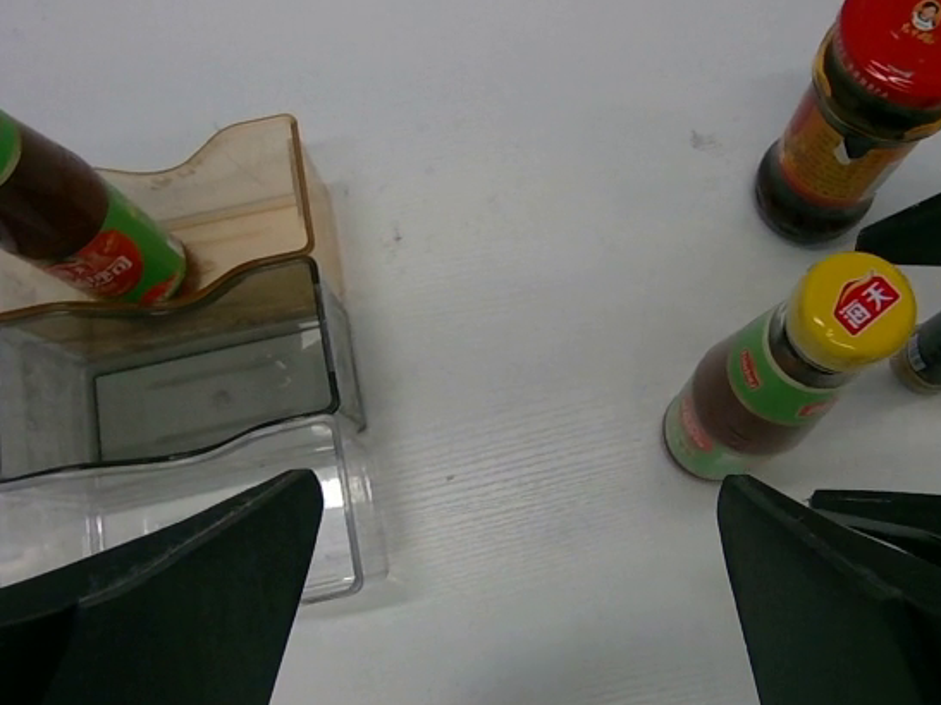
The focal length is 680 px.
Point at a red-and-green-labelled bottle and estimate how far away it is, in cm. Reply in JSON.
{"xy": [66, 222], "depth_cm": 28.5}
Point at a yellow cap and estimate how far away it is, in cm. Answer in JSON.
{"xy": [854, 305], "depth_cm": 18.0}
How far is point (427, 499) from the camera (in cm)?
35.5
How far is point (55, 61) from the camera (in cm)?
42.3
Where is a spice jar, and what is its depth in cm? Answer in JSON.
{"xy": [766, 382], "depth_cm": 22.0}
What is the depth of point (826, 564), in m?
0.093
